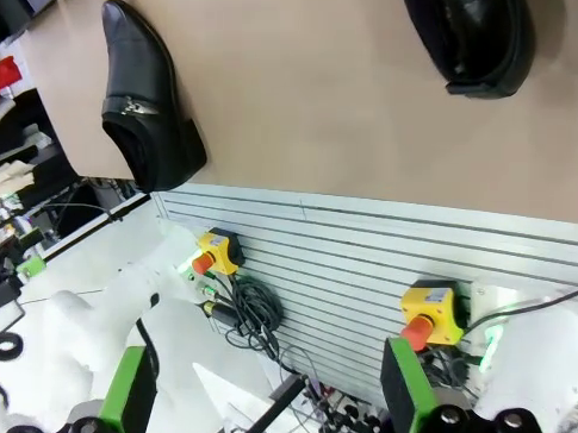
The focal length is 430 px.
> which one closer to camera, the spot at pixel [184, 92] or the spot at pixel [19, 177]? Answer in a sentence.
Comparing the spot at pixel [184, 92] and the spot at pixel [19, 177], the smaller distance from the camera belongs to the spot at pixel [184, 92].
> How far into the scene is the spot at pixel [567, 293], counting from the camera? I need it in millimeters. Tell me briefly.
The depth of the spot at pixel [567, 293] is 470 millimeters.
> checking depth order, the spot at pixel [217, 112] or the spot at pixel [234, 233] nearer the camera? Answer in a sentence.
Comparing the spot at pixel [217, 112] with the spot at pixel [234, 233], the nearer to the camera is the spot at pixel [217, 112].
